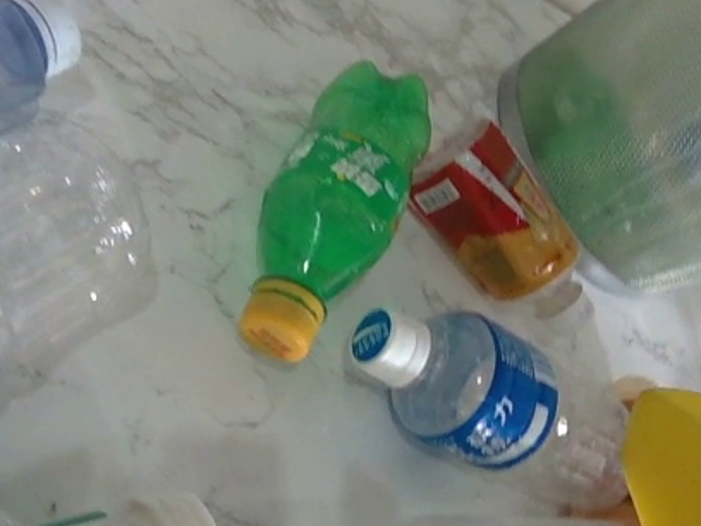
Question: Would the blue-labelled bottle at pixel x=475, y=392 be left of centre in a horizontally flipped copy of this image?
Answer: yes

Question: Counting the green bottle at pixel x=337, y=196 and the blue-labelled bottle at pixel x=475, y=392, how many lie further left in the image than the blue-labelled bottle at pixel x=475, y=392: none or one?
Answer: one

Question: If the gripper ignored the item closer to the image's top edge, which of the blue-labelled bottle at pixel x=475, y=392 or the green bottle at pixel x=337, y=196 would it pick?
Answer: the blue-labelled bottle

